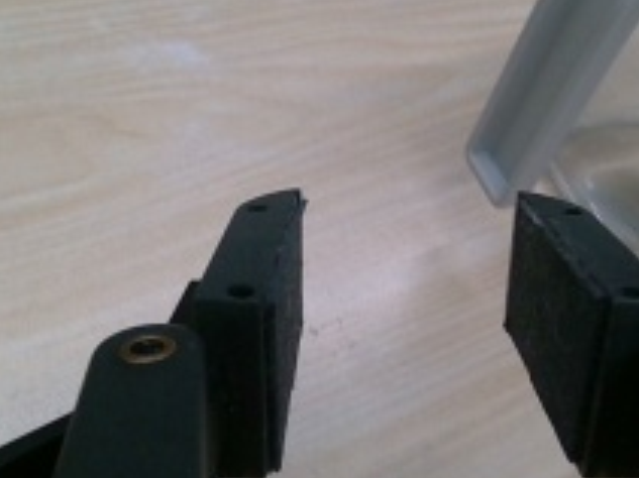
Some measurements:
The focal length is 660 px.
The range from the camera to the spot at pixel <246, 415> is 83 mm.
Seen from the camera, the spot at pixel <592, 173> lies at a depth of 195 mm.
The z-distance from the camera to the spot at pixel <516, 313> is 114 mm.
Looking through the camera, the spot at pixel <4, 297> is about 154 mm away.
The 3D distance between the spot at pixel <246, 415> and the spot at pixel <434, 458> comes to 73 mm.
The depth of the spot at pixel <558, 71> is 136 mm.
